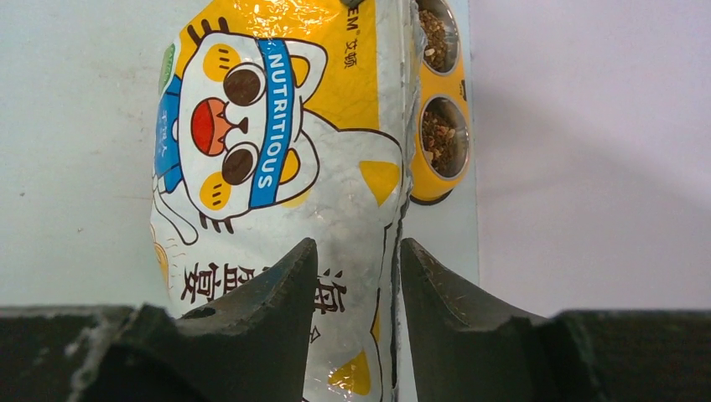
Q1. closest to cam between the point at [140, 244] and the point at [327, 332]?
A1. the point at [327, 332]

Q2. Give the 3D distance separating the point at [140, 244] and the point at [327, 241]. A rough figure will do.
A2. approx. 233 mm

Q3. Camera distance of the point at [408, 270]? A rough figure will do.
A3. approx. 122 mm

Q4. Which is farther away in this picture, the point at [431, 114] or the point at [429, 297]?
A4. the point at [431, 114]

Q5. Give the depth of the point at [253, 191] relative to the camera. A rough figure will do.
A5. approx. 197 mm

